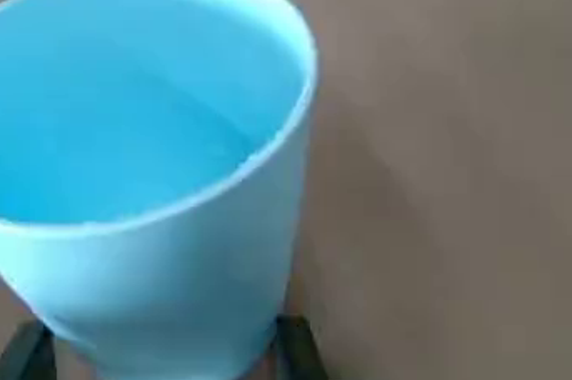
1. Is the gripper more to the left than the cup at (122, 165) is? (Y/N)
N.
